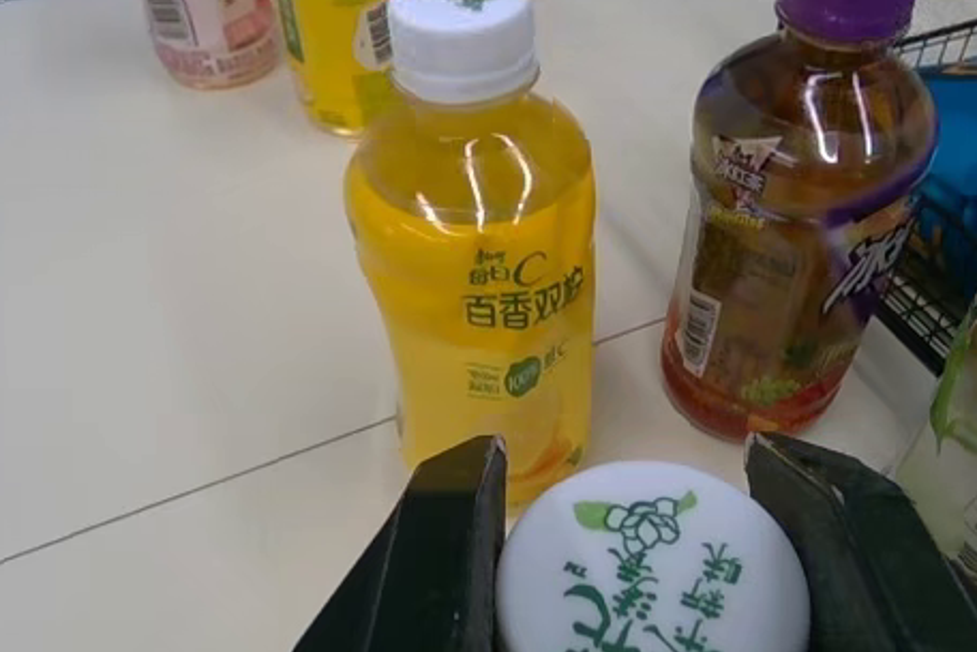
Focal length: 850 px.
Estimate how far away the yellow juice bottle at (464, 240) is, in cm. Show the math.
Real span ~ 5.6 cm
Opposite edges: (352, 240), (592, 240)
Apparent span = 592 - 352 = 240 px
Distance from the camera = focal length * real span / apparent span = 850 * 5.6 / 240 = 19.8 cm
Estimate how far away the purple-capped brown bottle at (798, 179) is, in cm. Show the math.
Real span ~ 5.7 cm
Opposite edges: (690, 165), (913, 194)
Apparent span = sqrt((913 - 690)**2 + (194 - 165)**2) = 225 px
Distance from the camera = focal length * real span / apparent span = 850 * 5.7 / 225 = 21.5 cm
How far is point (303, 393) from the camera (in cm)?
30.4
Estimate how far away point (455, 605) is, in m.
0.064
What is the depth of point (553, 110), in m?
0.193
